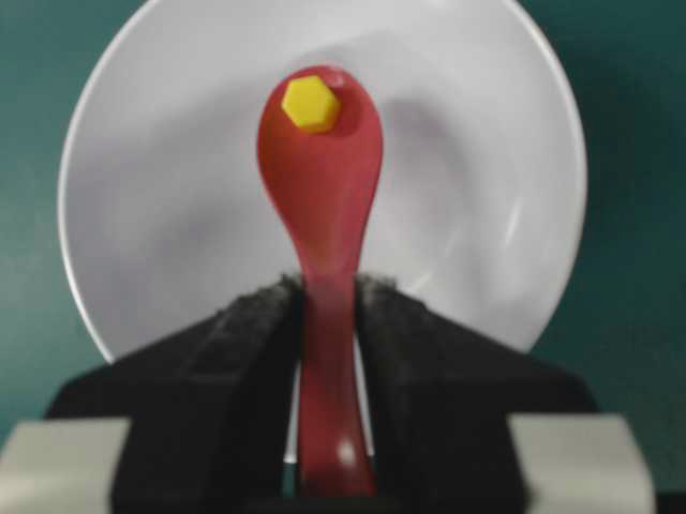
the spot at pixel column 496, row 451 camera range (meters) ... 0.076
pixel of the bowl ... column 482, row 192
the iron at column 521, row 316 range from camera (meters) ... Not in view
